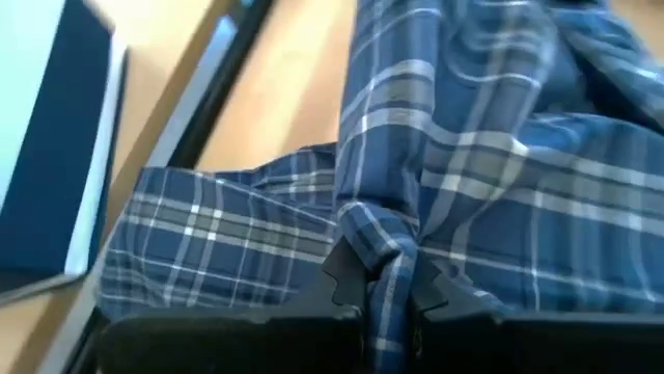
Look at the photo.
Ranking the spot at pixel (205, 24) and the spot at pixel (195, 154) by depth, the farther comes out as the spot at pixel (205, 24).
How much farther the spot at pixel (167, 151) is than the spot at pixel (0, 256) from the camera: 0.14 metres.
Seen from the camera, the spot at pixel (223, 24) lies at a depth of 0.46 metres.
